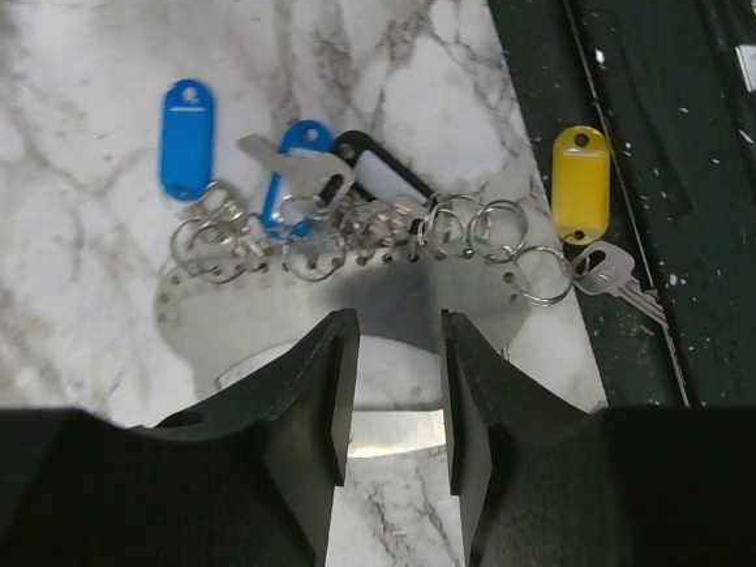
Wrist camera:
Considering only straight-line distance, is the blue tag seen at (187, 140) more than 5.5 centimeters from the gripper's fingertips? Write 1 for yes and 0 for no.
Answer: 1
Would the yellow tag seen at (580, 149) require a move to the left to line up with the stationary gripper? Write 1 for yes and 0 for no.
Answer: 1
